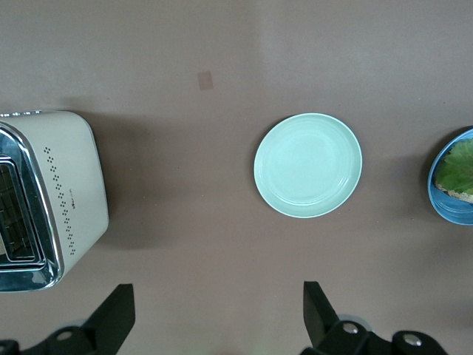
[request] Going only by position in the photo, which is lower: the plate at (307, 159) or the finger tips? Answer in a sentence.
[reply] The finger tips are lower in the photo.
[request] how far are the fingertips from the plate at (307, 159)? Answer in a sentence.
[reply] From the end effector fingertips to the plate at (307, 159) it is 41.2 cm.
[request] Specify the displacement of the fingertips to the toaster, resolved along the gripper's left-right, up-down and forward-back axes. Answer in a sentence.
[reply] In gripper coordinates, the offset from the fingertips to the toaster is 24.5 cm left, 1.6 cm up and 22.9 cm forward.
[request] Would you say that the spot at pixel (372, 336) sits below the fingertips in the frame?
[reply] Yes.
